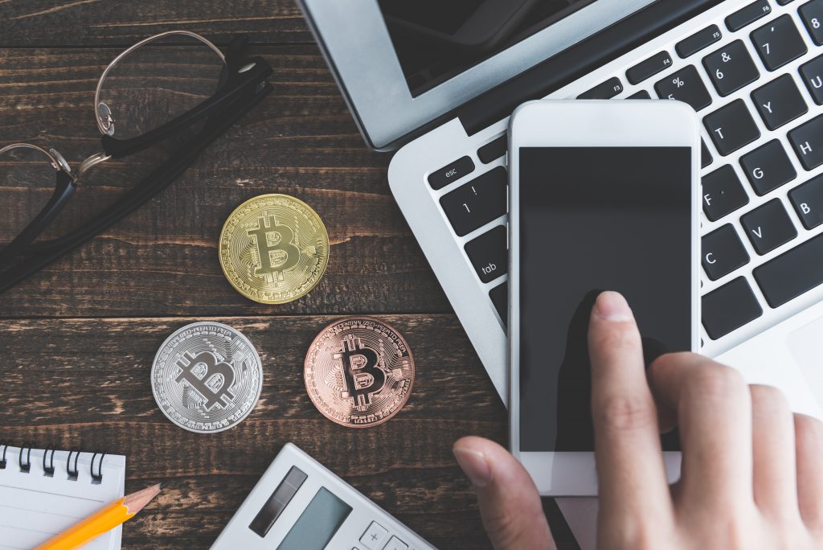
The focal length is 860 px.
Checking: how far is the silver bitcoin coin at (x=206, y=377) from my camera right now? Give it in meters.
0.318 meters

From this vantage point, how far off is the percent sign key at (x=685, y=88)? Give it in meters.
0.298 meters

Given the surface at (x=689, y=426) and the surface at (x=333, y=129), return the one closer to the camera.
The surface at (x=689, y=426)

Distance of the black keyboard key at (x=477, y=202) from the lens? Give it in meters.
0.299 meters

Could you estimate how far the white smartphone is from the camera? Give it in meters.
0.300 meters

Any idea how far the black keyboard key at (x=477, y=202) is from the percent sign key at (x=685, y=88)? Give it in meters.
0.082 meters

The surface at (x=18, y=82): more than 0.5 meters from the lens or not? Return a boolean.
False

